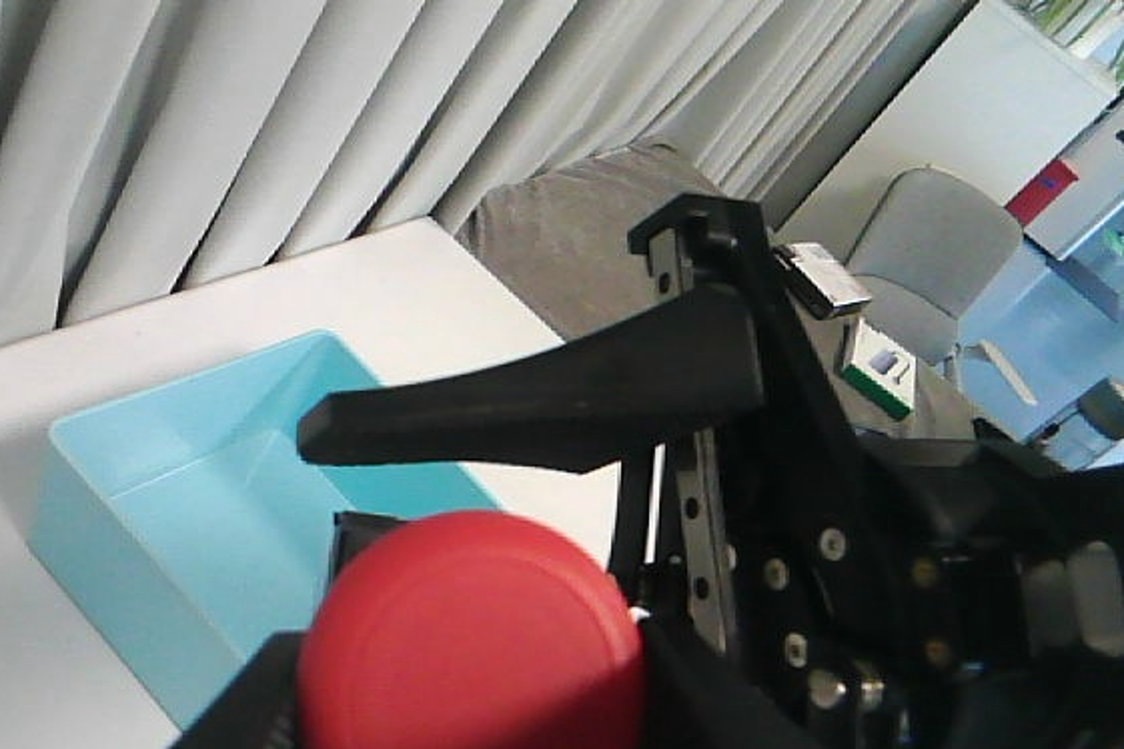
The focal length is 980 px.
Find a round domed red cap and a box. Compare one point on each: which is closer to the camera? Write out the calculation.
Round domed red cap: at (473, 675), depth ≈ 10.0 cm
Box: at (878, 365), depth ≈ 144.5 cm
Compare the depths: 10.0 < 144.5
Answer: round domed red cap
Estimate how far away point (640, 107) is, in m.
1.407
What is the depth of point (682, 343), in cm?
16.7
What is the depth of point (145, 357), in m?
0.738
